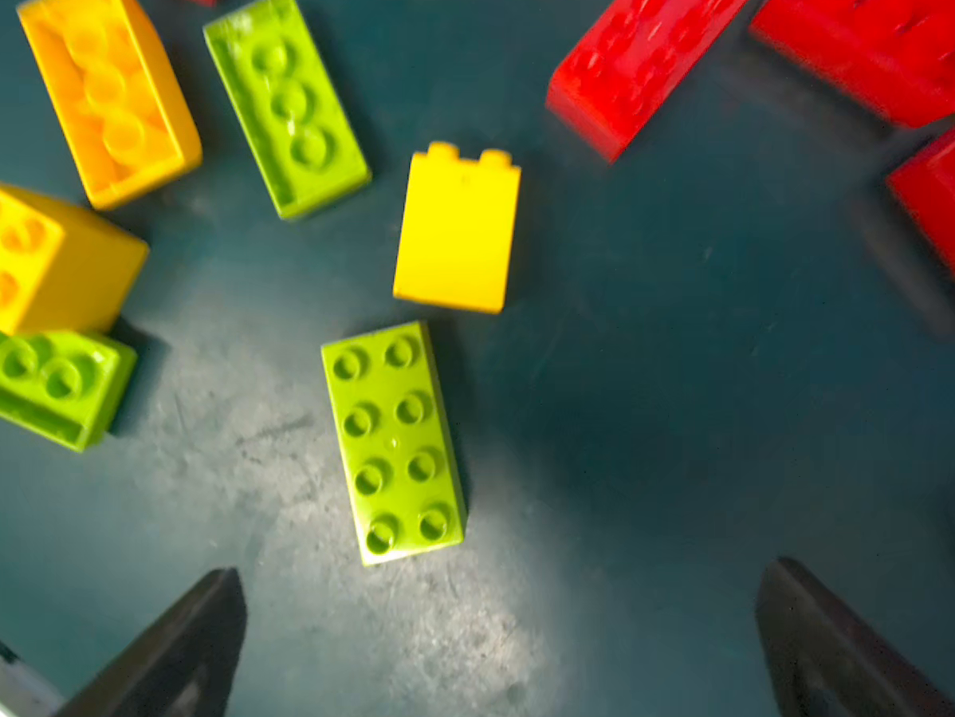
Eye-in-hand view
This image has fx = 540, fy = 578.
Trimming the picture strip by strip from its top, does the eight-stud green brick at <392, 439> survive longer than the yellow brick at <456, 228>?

yes

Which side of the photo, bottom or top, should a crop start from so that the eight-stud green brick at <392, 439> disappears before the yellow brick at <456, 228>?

bottom

